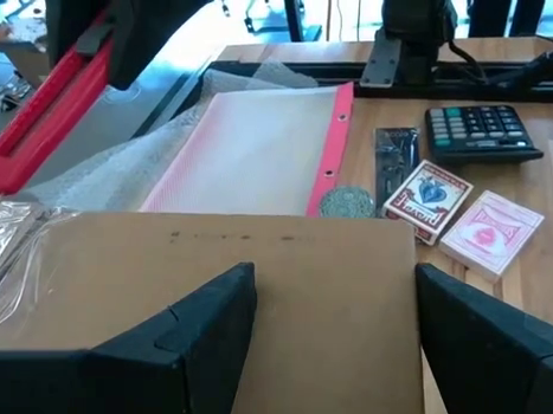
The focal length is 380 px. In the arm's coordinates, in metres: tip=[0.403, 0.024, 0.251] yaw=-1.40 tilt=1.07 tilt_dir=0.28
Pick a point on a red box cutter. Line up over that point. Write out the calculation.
Red box cutter: at (49, 116)
Spot straight below the gripper: (333, 282)
Gap right in the picture: about -0.112 m
Gap up in the picture: about 0.080 m
Picture right, in the arm's axes = (cos(yaw), sin(yaw)) = (cos(-1.40), sin(-1.40)) = (0.170, -0.985)
Picture up, in the arm's axes = (-sin(yaw), cos(yaw)) = (0.985, 0.170)
Move = gap right * picture right + gap up * picture up = -0.112 * (0.170, -0.985) + 0.080 * (0.985, 0.170) = (0.060, 0.124) m
Goal = tip + move = (0.403, 0.024) + (0.060, 0.124) = (0.463, 0.148) m
Length of the move = sqrt(0.060^2 + 0.124^2) = 0.138 m
Lined up already (within 0.02 m)? 0.138 >= 0.02, so no
